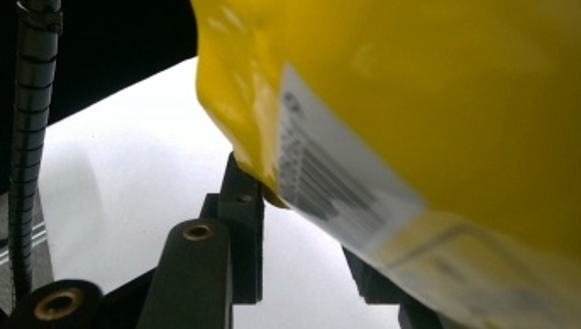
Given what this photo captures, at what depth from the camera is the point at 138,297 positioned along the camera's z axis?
0.222 feet

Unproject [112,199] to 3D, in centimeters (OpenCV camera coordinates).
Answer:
(-14.5, 2.8, 29.1)

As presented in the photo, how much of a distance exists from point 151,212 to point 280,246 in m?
0.11

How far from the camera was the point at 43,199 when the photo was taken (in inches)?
12.02

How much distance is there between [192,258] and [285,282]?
0.16m

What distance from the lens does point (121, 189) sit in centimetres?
29.7

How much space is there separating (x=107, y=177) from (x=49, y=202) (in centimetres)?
5.2

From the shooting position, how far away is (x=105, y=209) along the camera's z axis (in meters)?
0.28

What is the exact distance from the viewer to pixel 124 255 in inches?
9.95

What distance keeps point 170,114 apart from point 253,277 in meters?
0.30

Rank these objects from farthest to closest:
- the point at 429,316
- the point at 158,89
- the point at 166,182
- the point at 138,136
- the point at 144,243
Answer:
the point at 158,89, the point at 138,136, the point at 166,182, the point at 144,243, the point at 429,316

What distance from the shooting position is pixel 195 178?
290 millimetres

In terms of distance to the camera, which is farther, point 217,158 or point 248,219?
point 217,158

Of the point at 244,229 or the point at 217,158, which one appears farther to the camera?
the point at 217,158

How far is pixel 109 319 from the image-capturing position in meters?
0.06

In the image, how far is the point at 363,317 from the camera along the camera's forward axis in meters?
0.20

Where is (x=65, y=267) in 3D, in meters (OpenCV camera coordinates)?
(-0.162, 0.074, 0.255)
